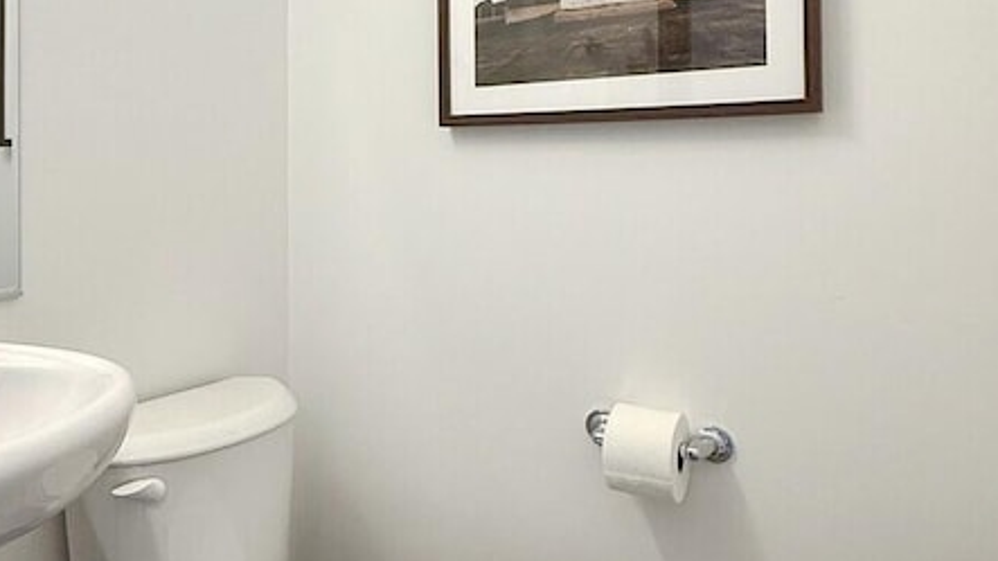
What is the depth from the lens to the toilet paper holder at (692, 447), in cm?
137.7
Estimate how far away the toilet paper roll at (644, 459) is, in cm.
135.8
